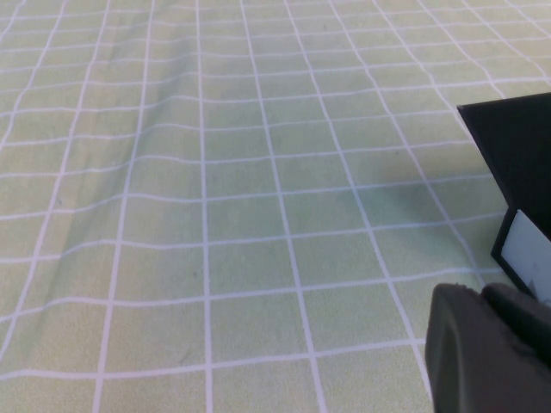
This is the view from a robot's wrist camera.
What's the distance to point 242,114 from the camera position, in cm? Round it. 41 cm.
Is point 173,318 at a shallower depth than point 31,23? Yes.
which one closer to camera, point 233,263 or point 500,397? Point 500,397.
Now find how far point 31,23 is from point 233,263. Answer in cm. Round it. 42 cm.
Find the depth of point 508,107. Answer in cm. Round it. 27 cm.
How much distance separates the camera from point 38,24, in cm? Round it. 56 cm.
